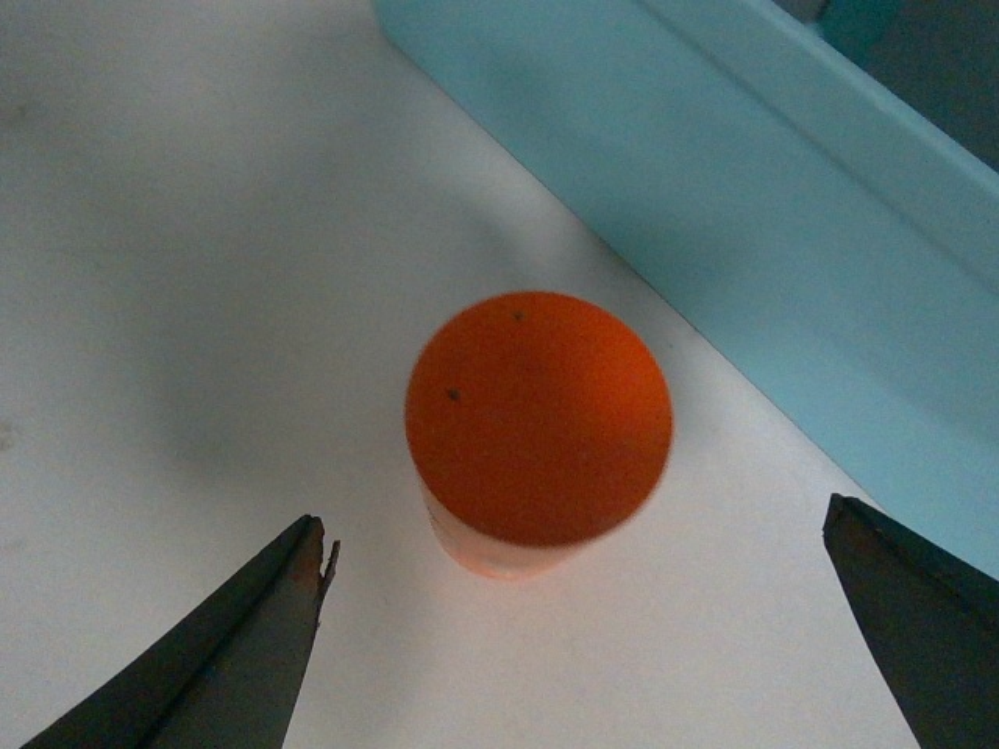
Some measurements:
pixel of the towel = Not in this picture.
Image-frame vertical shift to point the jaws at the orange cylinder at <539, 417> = up
